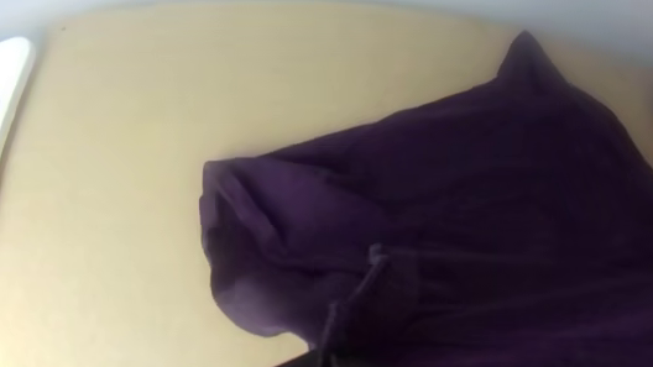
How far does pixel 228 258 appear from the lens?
0.333 metres

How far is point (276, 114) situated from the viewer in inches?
16.89

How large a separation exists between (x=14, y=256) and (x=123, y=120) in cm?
17.4

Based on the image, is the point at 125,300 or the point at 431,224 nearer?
the point at 125,300

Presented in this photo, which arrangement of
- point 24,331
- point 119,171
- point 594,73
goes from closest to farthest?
point 24,331 < point 119,171 < point 594,73

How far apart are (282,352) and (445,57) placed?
413 mm

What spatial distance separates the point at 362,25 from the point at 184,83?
240 mm

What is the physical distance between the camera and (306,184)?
362mm

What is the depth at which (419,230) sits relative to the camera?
1.207 ft

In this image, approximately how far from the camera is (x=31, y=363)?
26.6 centimetres

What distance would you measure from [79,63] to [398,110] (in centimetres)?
37.8

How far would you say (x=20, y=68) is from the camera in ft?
1.317

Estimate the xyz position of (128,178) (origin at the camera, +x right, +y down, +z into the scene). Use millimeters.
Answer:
(-184, -9, 368)

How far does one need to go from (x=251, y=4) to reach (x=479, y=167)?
0.352 meters

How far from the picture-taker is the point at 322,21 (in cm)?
52.3

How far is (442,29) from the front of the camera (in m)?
0.560

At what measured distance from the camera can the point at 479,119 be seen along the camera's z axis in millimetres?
458

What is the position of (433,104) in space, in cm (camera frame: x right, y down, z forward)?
(12.0, -9.2, 46.8)

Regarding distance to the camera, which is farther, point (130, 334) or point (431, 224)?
point (431, 224)

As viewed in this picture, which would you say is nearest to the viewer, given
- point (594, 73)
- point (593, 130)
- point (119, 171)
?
point (119, 171)

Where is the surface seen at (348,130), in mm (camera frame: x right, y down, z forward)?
(22, -54, 430)

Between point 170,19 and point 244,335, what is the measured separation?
0.403 m

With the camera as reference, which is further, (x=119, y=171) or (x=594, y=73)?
(x=594, y=73)
